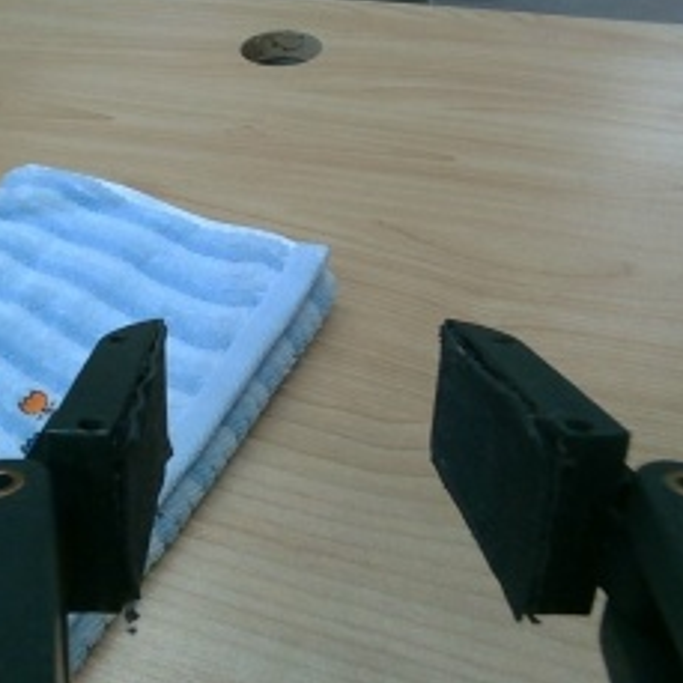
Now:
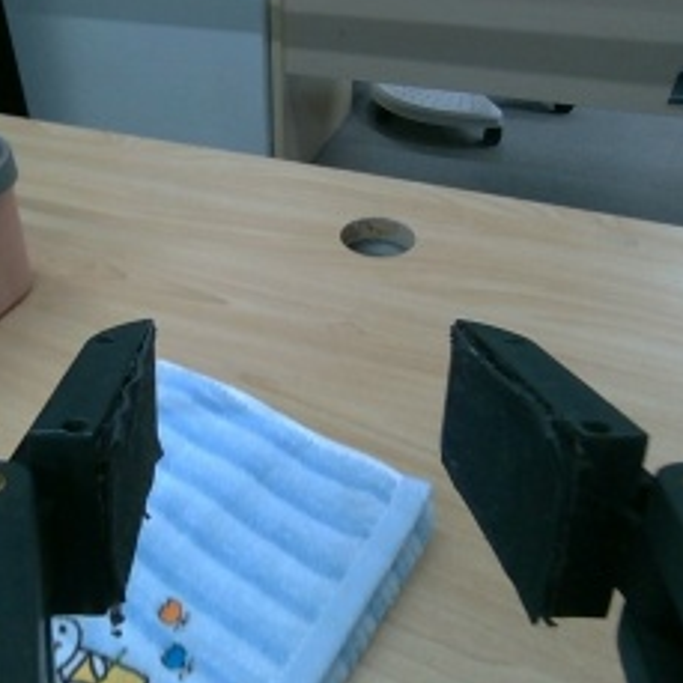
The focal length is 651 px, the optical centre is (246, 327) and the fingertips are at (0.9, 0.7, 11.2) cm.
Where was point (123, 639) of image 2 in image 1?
out of view
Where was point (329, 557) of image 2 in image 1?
[215, 332]
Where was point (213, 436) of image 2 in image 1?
[85, 230]
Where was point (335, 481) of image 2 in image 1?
[223, 260]
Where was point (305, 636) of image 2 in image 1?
[186, 407]
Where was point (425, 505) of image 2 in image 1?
[321, 271]
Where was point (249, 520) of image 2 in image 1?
[126, 306]
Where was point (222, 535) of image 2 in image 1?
[94, 322]
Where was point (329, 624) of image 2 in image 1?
[212, 392]
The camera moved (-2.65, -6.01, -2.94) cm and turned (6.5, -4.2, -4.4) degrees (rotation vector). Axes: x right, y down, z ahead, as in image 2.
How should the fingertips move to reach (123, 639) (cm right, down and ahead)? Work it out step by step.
Same point in image 1: out of view, so can't triangulate
Depth: about 22.2 cm
Right of the camera: about -4.2 cm
Down from the camera: about 10.8 cm
From the fingertips = (right, down, depth) - fingertips = (-4.2, 10.8, 22.2) - (0.9, 0.7, 11.2) = (-5.1, 10.1, 11.0) cm
Between the fingers? no
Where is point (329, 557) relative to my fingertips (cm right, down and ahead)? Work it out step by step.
Same point in image 1: (215, 332)
Lens distortion: small
Corrected for the turn = (215, 332) rotated by (-6.5, 4.2, 4.4) degrees = (260, 406)
Shift in y = 406 - 557 = -151 px
Pixels from centre = 406 - 327 = 79 px
Depth = (focal length * move down - pixels from centre * move ahead) / shift = (651 * (-6.01) - 79 * (-2.94)) / (-151) = (-3912.51 - (-232.26)) / (-151) = -3680.25 / (-151) = 24.4 cm
Right of the camera = (x - centre x) * depth / focal length = (329 - 246) * 24.4 / 651 = 3.1 cm
Down from the camera = (y - centre y) * depth / focal length = (557 - 327) * 24.4 / 651 = 8.6 cm
From the fingertips = (right, down, depth) - fingertips = (3.1, 8.6, 24.4) - (0.9, 0.7, 11.2) = (2.2, 7.9, 13.2) cm
Between the fingers? no
